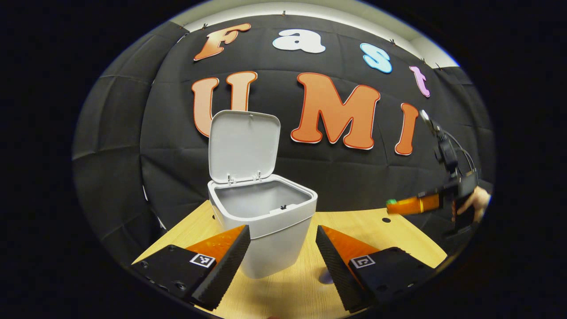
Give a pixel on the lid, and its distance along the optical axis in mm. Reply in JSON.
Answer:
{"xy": [242, 145], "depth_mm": 378}

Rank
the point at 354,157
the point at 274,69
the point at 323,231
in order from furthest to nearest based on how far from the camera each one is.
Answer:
the point at 354,157
the point at 274,69
the point at 323,231

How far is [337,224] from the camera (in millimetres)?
578

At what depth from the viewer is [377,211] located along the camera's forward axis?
2.140ft

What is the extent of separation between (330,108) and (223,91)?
446 mm

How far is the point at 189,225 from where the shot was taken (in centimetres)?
46.1

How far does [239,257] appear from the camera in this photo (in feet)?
0.330

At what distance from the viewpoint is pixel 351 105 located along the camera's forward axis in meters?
0.487

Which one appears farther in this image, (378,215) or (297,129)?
(378,215)

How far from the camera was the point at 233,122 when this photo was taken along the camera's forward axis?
334mm

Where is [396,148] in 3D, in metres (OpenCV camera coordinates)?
(0.547, -0.078, 0.531)

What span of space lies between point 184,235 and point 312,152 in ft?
2.151

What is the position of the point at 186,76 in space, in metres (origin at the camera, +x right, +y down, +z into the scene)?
(-0.504, -0.504, 0.461)

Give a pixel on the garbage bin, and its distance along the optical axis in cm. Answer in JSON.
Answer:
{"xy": [272, 230], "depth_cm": 23.3}

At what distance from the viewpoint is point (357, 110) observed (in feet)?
1.609

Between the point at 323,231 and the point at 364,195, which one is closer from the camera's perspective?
the point at 323,231

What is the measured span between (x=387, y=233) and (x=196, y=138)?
3.375 ft

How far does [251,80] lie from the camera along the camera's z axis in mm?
467

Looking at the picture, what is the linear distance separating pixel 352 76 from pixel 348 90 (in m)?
0.087
